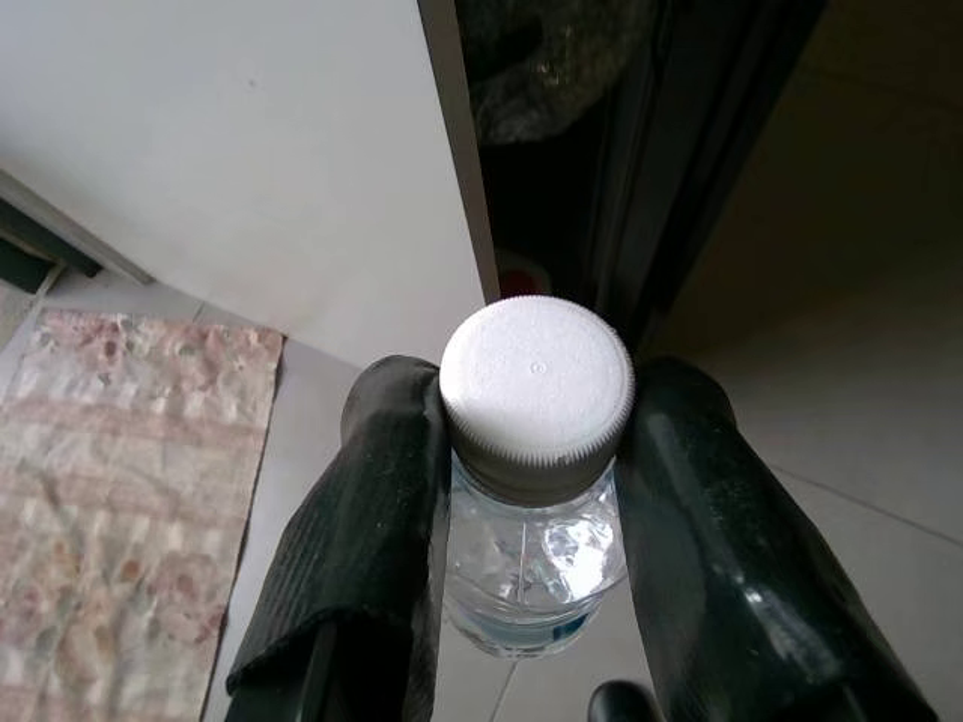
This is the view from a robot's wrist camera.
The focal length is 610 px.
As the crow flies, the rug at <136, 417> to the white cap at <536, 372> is 91.5 centimetres.
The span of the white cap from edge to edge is 2.5 centimetres.
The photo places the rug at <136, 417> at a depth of 84.8 centimetres.
